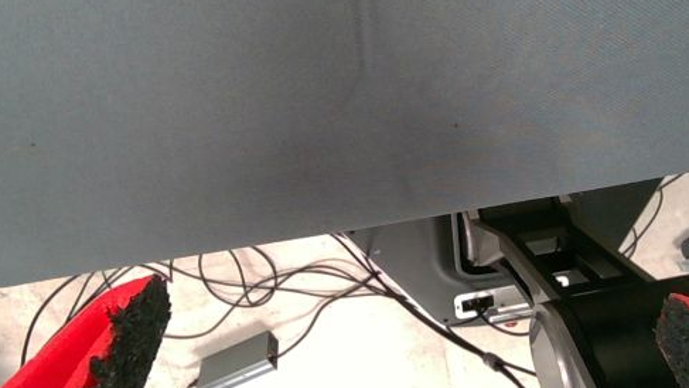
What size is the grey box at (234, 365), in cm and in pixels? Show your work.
Real size ≈ 22.3 cm
Endpoints: (198, 381), (276, 347)
Apparent size = √((276 − 198)² + (381 − 347)²) = 85 px
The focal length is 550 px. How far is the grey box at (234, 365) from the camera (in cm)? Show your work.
Distance = focal length × real size ÷ apparent size = 550 × 22.3 ÷ 85 = 144.3 cm
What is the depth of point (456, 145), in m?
0.221
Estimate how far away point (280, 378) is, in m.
1.481
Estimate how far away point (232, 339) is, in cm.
142.6
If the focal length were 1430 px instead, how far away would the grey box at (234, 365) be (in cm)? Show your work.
Distance = focal length × real size ÷ apparent size = 1430 × 22.3 ÷ 85 = 375.2 cm
